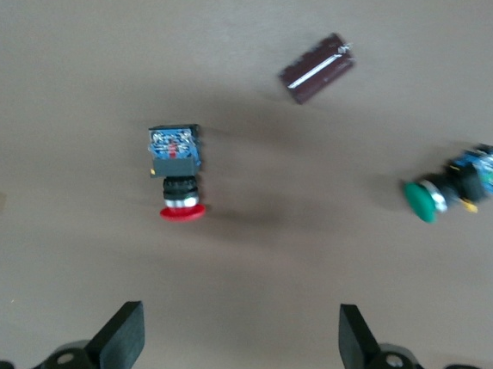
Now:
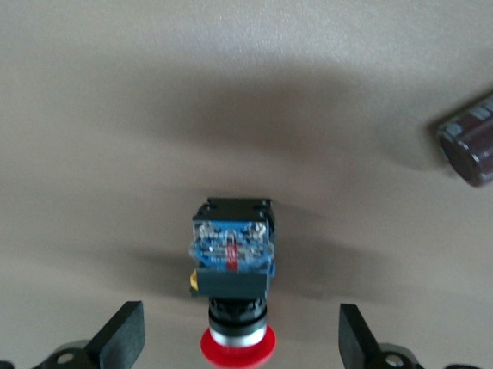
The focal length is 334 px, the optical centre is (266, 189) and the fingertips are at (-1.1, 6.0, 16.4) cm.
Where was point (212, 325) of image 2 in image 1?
[165, 197]
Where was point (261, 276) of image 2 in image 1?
[189, 160]
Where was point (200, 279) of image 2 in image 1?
[155, 165]
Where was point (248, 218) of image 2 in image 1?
[179, 127]
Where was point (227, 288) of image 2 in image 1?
[171, 169]
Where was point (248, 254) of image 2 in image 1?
[180, 147]
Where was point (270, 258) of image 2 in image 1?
[194, 151]
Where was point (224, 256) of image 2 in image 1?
[167, 150]
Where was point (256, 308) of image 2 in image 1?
[189, 184]
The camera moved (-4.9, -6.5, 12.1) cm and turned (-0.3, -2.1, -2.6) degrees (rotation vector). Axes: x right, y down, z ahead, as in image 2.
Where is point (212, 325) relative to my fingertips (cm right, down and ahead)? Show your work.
In image 1: (165, 197)
Lens distortion: small
Corrected for the turn = (165, 197) rotated by (0.3, 2.1, 2.6) degrees = (178, 191)
Shift in y = 191 - 325 = -134 px
Pixels from centre = 191 - 189 = 2 px
Depth = (focal length * move down - pixels from centre * move ahead) / shift = (334 * (-6.5) - 2 * 12.1) / (-134) = (-2171 - 24.2) / (-134) = -2195.2 / (-134) = 16.4 cm
Right of the camera = (x - centre x) * depth / focal length = (212 - 266) * 16.4 / 334 = -2.7 cm
Down from the camera = (y - centre y) * depth / focal length = (325 - 189) * 16.4 / 334 = 6.7 cm
From the fingertips = (right, down, depth) - fingertips = (-2.7, 6.7, 16.4) - (-1.1, 6.0, 16.4) = (-1.6, 0.7, 0.0) cm
Between the fingers? yes
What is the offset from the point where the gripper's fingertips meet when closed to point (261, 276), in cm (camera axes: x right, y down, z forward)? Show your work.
In image 1: (189, 160)
Lens distortion: small
Corrected for the turn = (189, 160) rotated by (0.3, 2.1, 2.6) degrees = (203, 155)
Shift in y = 155 - 276 = -121 px
Pixels from centre = 155 - 189 = -34 px
Depth = (focal length * move down - pixels from centre * move ahead) / shift = (334 * (-6.5) - (-34) * 12.1) / (-121) = (-2171 - (-411.4)) / (-121) = -1759.6 / (-121) = 14.5 cm
Right of the camera = (x - centre x) * depth / focal length = (261 - 266) * 14.5 / 334 = -0.2 cm
Down from the camera = (y - centre y) * depth / focal length = (276 - 189) * 14.5 / 334 = 3.8 cm
From the fingertips = (right, down, depth) - fingertips = (-0.2, 3.8, 14.5) - (-1.1, 6.0, 16.4) = (0.9, -2.2, -1.9) cm
Between the fingers? no
